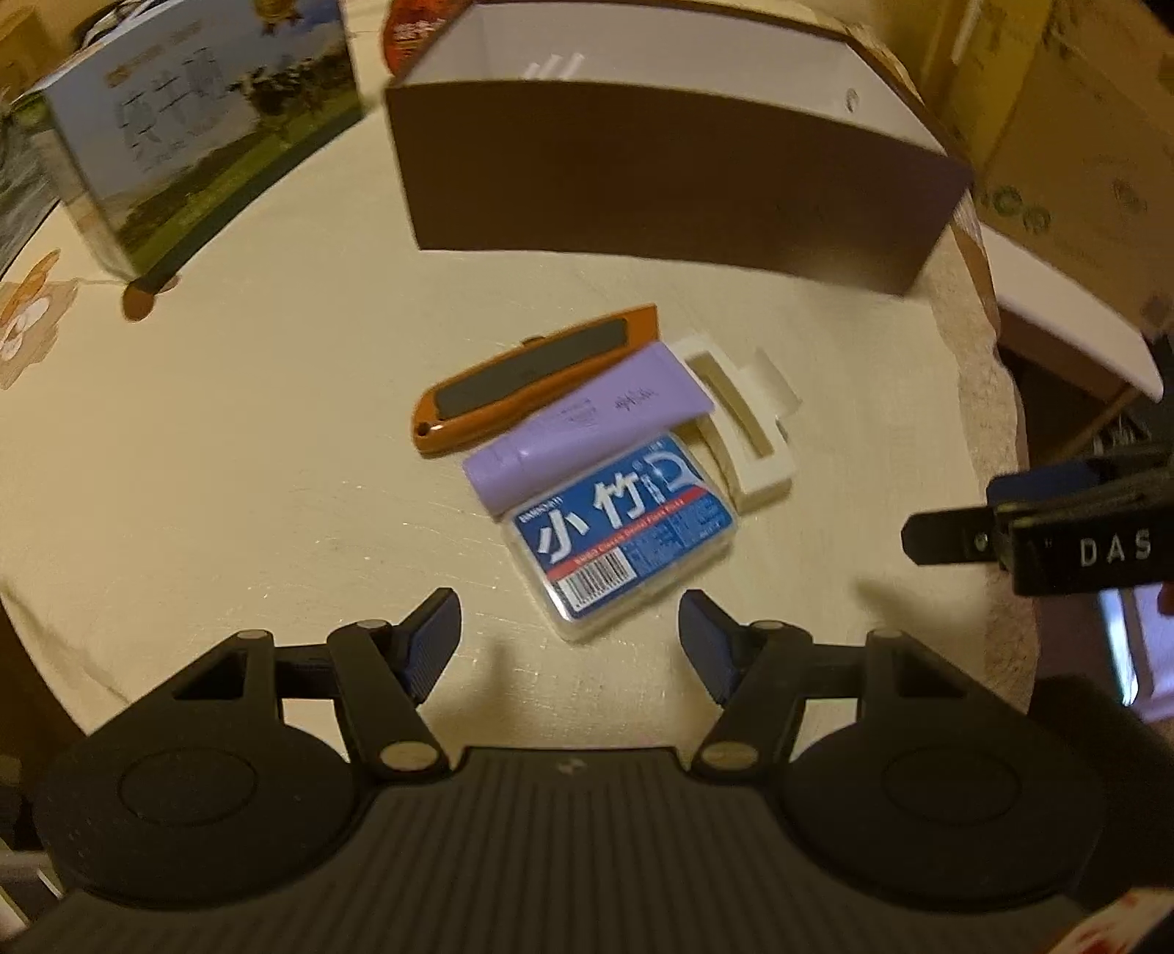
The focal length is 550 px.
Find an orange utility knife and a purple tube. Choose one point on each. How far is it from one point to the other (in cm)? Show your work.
Orange utility knife: pixel (486, 398), depth ≈ 25.1 cm
Purple tube: pixel (646, 395), depth ≈ 23.9 cm
Difference in the image plane ≈ 7.2 cm
Depth difference = 25.1 - 23.9 = 1.2 cm
Total distance = √(difference in the image plane² + depth difference²) = √(7.2² + 1.2²) = 7.3 cm
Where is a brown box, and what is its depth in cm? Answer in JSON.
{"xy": [650, 130], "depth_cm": 24.2}
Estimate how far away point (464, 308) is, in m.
0.30
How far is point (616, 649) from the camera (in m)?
0.21
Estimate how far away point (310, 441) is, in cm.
26.0
